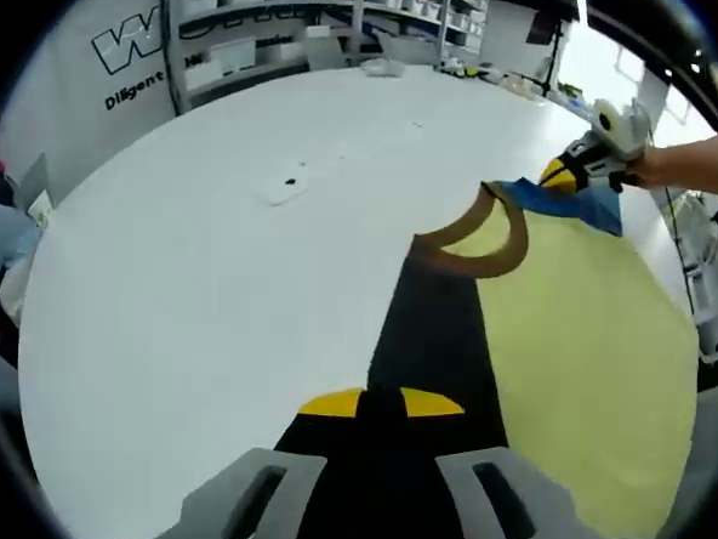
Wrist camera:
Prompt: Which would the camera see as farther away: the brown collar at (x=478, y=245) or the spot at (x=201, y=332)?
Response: brown collar at (x=478, y=245)

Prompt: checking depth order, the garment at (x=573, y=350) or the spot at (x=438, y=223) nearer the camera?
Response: garment at (x=573, y=350)

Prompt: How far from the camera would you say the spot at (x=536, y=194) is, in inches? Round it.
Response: 9

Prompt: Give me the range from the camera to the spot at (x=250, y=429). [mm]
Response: 105

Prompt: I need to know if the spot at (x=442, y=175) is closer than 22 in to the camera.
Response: Yes

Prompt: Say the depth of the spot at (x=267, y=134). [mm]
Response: 315

